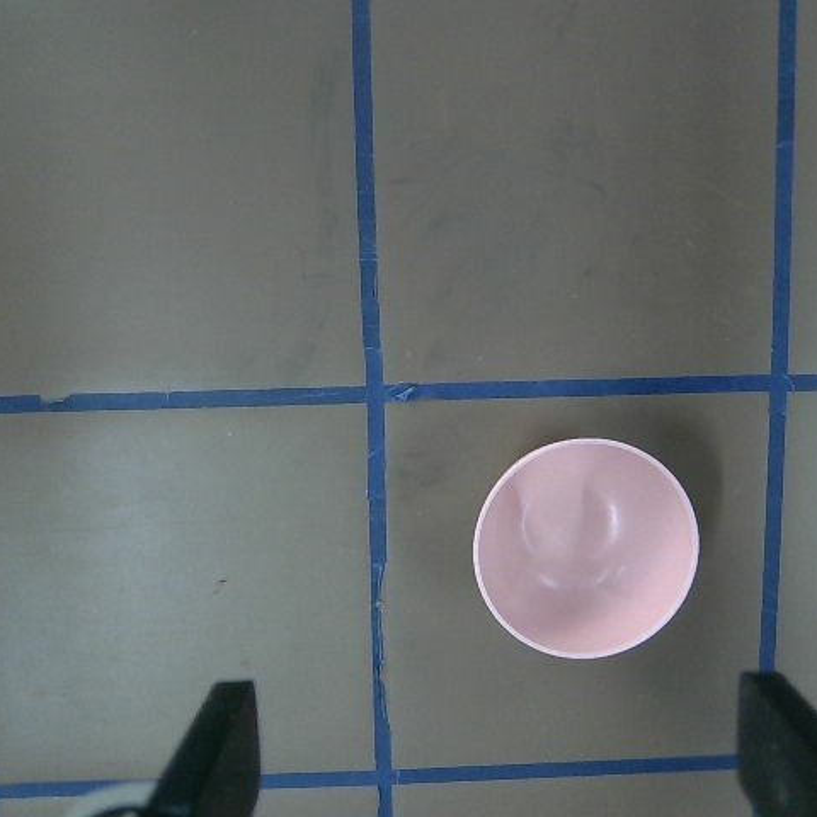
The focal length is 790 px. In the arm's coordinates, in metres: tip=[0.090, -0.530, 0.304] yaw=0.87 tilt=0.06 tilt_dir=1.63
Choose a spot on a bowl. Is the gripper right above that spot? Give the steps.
Bowl: at (584, 545)
Going straight down, the gripper lands at: (438, 477)
Error right in the picture ≈ 0.086 m
Error up in the picture ≈ -0.044 m
Picture right, in the arm's axes = (cos(yaw), sin(yaw)) = (cos(0.87), sin(0.87)) = (0.645, 0.764)
Picture up, in the arm's axes = (-sin(yaw), cos(yaw)) = (-0.764, 0.645)
Move = error right × picture right + error up × picture up = 0.086 × (0.645, 0.764) + (-0.044) × (-0.764, 0.645) = (0.089, 0.037) m
Goal = tip + move = (0.090, -0.530) + (0.089, 0.037) = (0.179, -0.493) m
Distance to move = √(0.089² + 0.037²) = 0.096 m
Lined up (within 0.02 m)? 0.096 ≥ 0.02, so no
